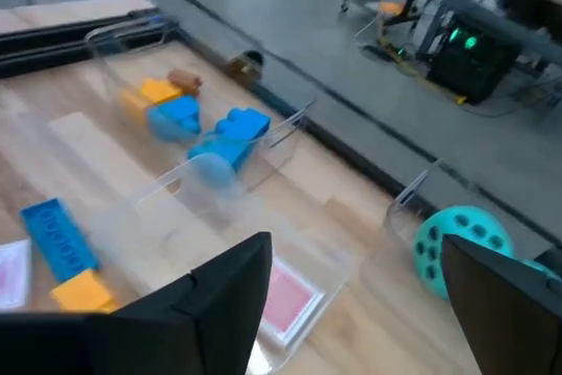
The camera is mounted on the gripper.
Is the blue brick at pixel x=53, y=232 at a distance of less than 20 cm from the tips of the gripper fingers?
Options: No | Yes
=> No
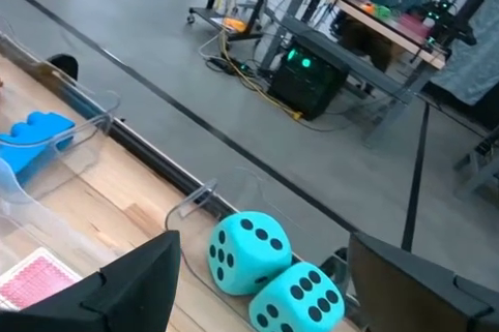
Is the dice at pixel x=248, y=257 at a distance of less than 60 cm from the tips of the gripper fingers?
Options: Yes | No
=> Yes
